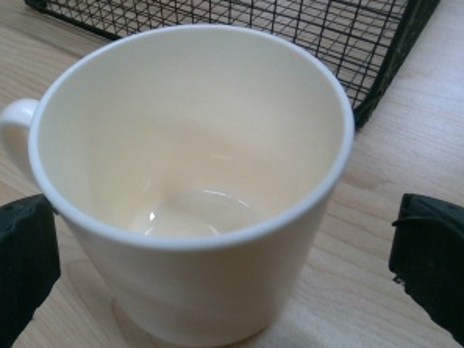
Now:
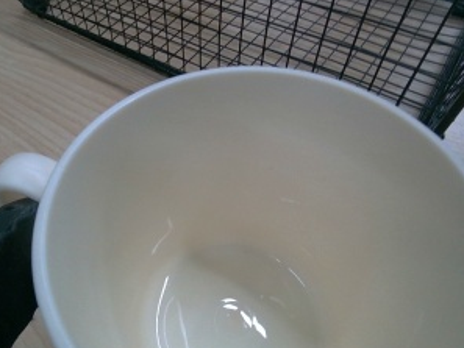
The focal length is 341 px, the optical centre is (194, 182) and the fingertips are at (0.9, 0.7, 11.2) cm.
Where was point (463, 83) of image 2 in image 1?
[397, 49]
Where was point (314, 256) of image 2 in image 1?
[265, 187]
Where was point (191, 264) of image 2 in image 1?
[170, 206]
